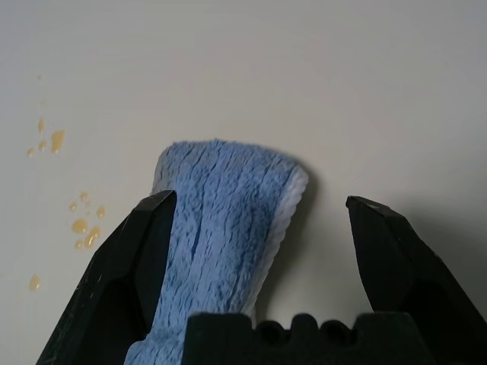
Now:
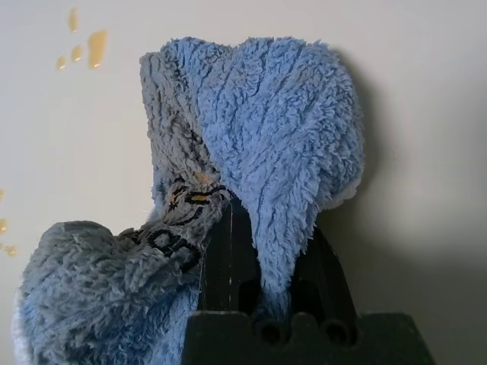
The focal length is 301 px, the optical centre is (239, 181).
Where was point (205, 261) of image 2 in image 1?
on the gripper
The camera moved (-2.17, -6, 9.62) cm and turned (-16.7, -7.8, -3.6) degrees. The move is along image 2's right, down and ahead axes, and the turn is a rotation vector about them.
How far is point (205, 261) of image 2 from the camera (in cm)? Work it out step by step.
Same point in image 1: it moves with the camera, so can't triangulate
Depth by eye ~ 8.4 cm
